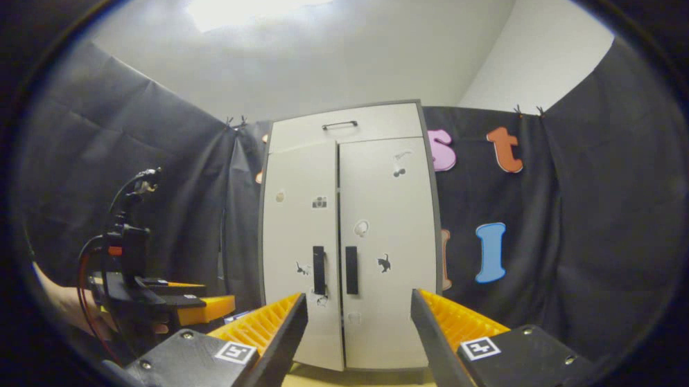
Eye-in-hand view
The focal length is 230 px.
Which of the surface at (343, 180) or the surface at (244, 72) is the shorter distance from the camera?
surface at (343, 180)
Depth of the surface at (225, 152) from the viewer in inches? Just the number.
41.4
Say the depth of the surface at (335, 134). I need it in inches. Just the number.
26.9
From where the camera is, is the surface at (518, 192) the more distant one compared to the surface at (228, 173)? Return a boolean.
False
